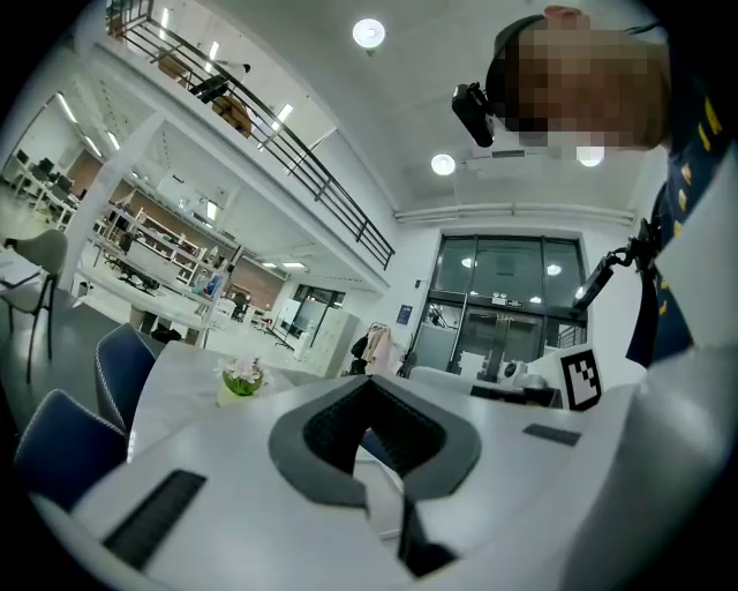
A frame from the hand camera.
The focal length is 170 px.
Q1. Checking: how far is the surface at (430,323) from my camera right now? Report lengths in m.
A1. Around 3.896 metres.

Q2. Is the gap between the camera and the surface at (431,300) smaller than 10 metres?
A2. Yes.

